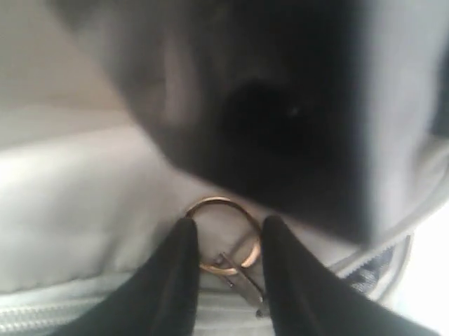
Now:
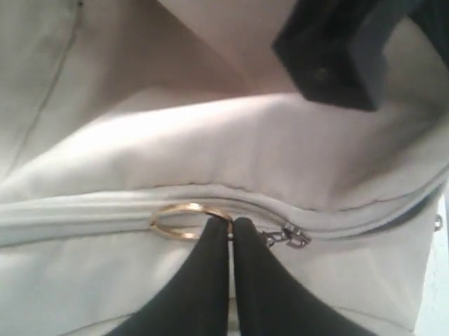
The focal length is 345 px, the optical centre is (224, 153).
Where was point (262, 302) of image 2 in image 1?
on the gripper
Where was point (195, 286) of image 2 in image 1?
on the gripper
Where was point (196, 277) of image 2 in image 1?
on the gripper
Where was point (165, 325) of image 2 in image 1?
on the gripper
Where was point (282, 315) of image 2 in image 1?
on the gripper
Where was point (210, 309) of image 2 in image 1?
on the gripper
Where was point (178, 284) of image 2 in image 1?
on the gripper
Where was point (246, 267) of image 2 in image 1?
on the gripper
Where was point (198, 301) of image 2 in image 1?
on the gripper
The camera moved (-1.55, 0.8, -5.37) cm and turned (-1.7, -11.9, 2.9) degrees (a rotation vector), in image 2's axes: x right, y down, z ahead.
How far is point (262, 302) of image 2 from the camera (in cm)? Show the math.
Match in image 1: it moves with the camera, so can't triangulate
Depth ≈ 6.9 cm
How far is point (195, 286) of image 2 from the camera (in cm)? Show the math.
Match in image 1: it moves with the camera, so can't triangulate
Depth ≈ 7.7 cm
